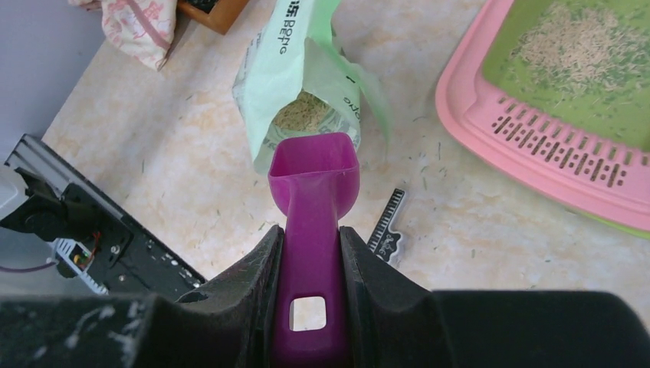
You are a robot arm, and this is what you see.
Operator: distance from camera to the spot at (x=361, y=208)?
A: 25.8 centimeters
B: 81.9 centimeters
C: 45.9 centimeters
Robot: C
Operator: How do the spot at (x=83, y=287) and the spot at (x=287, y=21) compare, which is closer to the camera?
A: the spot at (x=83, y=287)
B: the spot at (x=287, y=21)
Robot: B
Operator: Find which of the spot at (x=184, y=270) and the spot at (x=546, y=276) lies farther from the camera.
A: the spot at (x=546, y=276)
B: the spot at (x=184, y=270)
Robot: B
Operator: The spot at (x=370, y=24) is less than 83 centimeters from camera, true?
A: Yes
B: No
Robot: A
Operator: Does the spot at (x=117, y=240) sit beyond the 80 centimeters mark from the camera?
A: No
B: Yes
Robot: A
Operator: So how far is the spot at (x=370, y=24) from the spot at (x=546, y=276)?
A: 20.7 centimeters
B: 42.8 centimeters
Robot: B
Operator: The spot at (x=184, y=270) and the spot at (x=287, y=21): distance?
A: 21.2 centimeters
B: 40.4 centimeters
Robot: B
